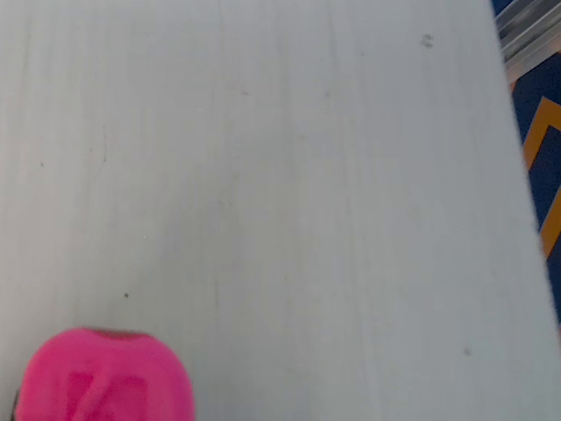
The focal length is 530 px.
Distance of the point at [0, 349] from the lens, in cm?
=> 9.5 centimetres.
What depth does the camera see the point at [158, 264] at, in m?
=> 0.110 metres.
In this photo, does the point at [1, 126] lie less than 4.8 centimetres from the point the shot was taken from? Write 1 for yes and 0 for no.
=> 0
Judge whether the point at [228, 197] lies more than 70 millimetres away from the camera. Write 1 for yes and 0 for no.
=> 1
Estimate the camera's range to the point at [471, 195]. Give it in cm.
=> 13.5 centimetres.
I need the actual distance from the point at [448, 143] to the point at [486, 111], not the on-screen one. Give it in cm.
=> 1.2 centimetres.
